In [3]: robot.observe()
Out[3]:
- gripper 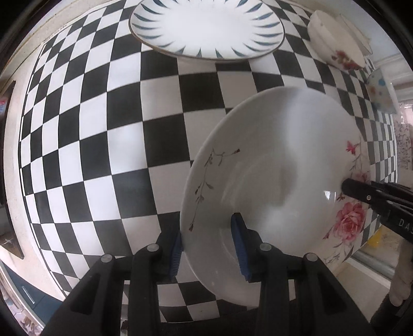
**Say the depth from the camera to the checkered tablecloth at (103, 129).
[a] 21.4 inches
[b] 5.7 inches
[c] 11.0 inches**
[b] 5.7 inches

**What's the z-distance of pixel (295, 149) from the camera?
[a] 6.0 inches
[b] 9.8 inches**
[a] 6.0 inches

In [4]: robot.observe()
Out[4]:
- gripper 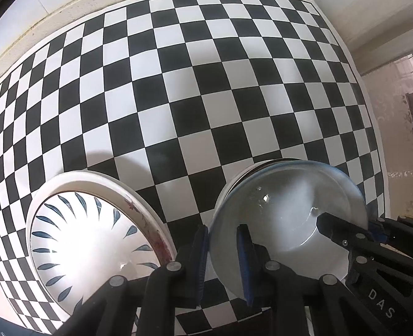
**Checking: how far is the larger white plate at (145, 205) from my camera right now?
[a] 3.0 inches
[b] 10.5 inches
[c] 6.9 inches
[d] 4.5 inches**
[c] 6.9 inches

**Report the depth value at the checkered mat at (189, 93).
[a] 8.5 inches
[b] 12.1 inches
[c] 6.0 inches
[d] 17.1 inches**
[a] 8.5 inches

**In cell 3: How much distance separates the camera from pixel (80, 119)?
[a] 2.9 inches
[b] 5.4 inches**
[b] 5.4 inches

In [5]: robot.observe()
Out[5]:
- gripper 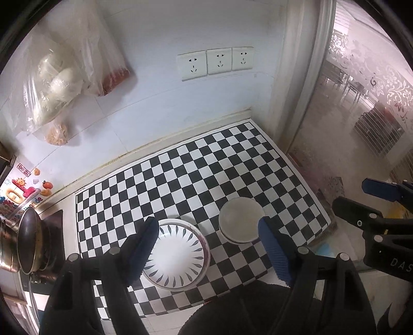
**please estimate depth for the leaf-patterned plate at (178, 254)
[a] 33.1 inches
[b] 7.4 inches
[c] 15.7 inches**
[c] 15.7 inches

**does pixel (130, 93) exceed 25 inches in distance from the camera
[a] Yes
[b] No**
[b] No

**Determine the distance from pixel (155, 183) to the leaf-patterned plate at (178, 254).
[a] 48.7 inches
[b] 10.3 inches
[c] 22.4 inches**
[b] 10.3 inches

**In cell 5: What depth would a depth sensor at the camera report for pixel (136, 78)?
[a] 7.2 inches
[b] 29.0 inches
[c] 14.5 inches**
[c] 14.5 inches

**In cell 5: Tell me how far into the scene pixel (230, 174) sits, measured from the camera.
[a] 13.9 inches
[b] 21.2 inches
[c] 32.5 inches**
[b] 21.2 inches

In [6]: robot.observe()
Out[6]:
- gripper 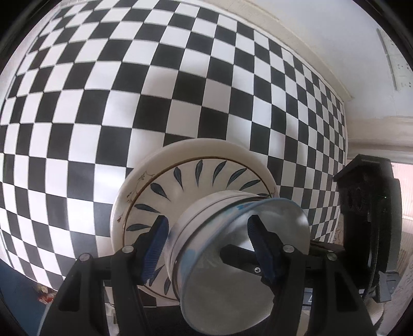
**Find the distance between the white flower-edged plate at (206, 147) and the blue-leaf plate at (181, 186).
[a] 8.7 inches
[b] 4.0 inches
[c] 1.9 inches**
[c] 1.9 inches

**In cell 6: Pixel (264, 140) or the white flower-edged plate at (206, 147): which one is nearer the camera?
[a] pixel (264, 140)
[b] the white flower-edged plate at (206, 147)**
[b] the white flower-edged plate at (206, 147)

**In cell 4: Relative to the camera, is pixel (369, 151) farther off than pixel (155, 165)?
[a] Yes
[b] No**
[a] Yes

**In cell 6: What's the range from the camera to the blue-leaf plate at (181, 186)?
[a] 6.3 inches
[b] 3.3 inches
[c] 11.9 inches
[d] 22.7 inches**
[a] 6.3 inches

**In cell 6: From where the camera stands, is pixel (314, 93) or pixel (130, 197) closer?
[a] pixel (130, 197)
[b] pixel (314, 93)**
[a] pixel (130, 197)

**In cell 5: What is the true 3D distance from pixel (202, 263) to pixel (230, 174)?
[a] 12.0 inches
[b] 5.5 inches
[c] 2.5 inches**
[a] 12.0 inches

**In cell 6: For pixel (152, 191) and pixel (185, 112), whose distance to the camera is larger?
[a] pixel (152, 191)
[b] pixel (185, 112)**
[b] pixel (185, 112)

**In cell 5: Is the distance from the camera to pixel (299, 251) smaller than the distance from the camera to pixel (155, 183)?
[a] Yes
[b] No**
[a] Yes

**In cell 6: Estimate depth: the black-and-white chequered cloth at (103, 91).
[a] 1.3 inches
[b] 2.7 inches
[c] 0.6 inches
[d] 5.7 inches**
[d] 5.7 inches

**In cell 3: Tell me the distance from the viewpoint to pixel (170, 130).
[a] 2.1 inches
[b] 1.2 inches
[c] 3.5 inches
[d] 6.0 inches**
[d] 6.0 inches

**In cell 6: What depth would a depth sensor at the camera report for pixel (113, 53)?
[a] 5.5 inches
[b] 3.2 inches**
[a] 5.5 inches

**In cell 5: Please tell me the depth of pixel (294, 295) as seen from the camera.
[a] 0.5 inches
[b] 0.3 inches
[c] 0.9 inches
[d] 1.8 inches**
[d] 1.8 inches

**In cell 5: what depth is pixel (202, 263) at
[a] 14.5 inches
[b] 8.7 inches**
[a] 14.5 inches

